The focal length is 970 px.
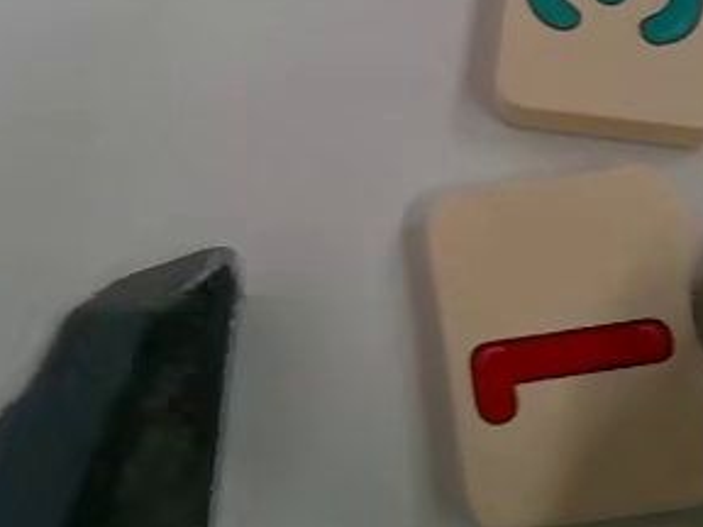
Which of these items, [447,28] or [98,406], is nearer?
[98,406]

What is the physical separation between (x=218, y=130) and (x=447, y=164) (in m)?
0.027

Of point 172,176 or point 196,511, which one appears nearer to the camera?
point 196,511

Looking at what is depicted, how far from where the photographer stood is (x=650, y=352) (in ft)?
0.317

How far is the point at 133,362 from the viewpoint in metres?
0.074

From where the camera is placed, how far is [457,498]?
0.318 ft

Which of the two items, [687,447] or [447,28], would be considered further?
[447,28]

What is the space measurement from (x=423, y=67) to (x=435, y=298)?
29mm

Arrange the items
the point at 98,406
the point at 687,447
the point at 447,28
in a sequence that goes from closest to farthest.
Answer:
the point at 98,406 < the point at 687,447 < the point at 447,28

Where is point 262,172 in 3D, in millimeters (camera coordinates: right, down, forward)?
(-10, -10, 110)

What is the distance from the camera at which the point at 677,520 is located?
95mm

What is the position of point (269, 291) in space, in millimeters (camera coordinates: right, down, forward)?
(-9, 3, 105)

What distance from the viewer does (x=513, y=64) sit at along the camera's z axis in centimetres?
10.8

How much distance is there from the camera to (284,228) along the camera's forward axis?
0.107 metres

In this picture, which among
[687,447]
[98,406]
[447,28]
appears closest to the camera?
[98,406]

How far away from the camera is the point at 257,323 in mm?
104

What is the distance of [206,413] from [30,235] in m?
0.034

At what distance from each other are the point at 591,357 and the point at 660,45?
0.038 metres

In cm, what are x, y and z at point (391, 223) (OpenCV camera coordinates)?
(0.5, -0.5, 10.7)

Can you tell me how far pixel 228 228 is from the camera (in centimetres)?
10.8

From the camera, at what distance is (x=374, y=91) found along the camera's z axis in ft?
0.367
